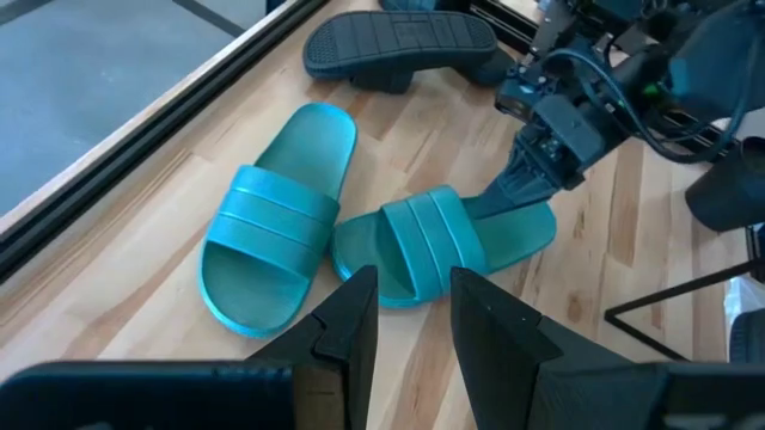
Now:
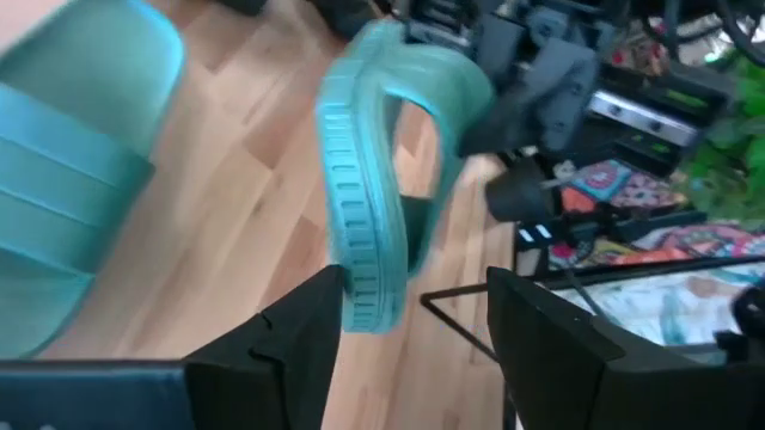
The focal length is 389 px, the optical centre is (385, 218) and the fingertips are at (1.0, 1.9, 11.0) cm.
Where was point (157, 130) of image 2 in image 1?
[342, 183]
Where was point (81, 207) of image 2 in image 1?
[300, 233]
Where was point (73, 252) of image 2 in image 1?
[297, 263]
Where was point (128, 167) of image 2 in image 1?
[324, 206]
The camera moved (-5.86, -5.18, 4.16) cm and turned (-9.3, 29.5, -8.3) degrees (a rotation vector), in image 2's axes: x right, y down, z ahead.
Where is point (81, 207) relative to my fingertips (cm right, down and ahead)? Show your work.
Same point in image 1: (300, 233)
Lens distortion: small
Corrected for the turn = (300, 233) rotated by (9.3, -29.5, 8.3) degrees = (38, 128)
Shift in y = 128 - 207 = -79 px
Pixels from centre = 128 - 218 = -90 px
Depth = (focal length * move down - pixels from centre * move ahead) / shift = (389 * (-5.18) - (-90) * 4.16) / (-79) = (-2015.02 - (-374.4)) / (-79) = -1640.62 / (-79) = 20.8 cm
Right of the camera: about -16.5 cm
Down from the camera: about -0.6 cm
Offset = (right, down, depth) - fingertips = (-16.5, -0.6, 20.8) - (1.0, 1.9, 11.0) = (-17.5, -2.5, 9.8) cm
If I closed now, would that point be between the fingertips? no
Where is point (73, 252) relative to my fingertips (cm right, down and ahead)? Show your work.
Same point in image 1: (297, 263)
Lens distortion: small
Corrected for the turn = (297, 263) rotated by (9.3, -29.5, 8.3) degrees = (30, 167)
Shift in y = 167 - 252 = -85 px
Pixels from centre = 167 - 218 = -51 px
Depth = (focal length * move down - pixels from centre * move ahead) / shift = (389 * (-5.18) - (-51) * 4.16) / (-85) = (-2015.02 - (-212.16)) / (-85) = -1802.86 / (-85) = 21.2 cm
Right of the camera: about -17.2 cm
Down from the camera: about 1.9 cm
Offset = (right, down, depth) - fingertips = (-17.2, 1.9, 21.2) - (1.0, 1.9, 11.0) = (-18.2, 0.0, 10.2) cm
If I closed now, would that point be between the fingertips? no
